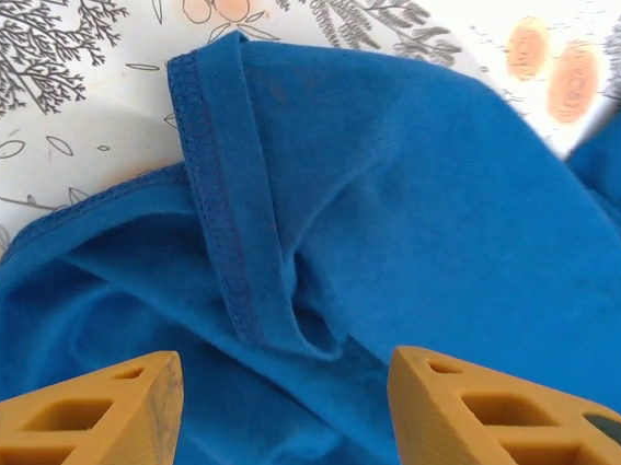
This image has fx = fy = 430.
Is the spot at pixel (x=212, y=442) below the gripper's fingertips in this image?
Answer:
yes
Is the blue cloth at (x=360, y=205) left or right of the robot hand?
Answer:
right
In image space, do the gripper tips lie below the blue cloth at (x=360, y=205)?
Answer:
yes
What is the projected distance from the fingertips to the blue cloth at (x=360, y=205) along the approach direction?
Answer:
3.9 centimeters
